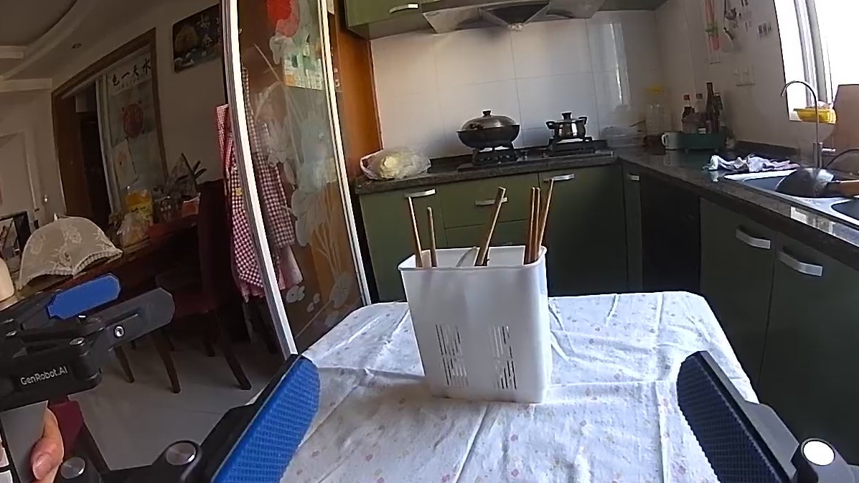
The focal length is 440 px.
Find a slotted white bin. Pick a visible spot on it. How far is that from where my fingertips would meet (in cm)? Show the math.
Where the fingertips would meet: pixel (496, 361), depth ≈ 12.9 cm
Slotted white bin: pixel (479, 320), depth ≈ 43.0 cm
Forward = object depth - fingertip depth = 43.0 - 12.9 = 30.1 cm
Right of the fingertips ≈ -1.4 cm
Down from the fingertips ≈ 4.3 cm
Total distance = √(forward² + right² + down²) = √(30.1² + (-1.4)² + 4.3²) = 30.4 cm
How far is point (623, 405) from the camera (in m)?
0.417
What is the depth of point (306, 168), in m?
1.642
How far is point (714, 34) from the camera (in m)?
1.786
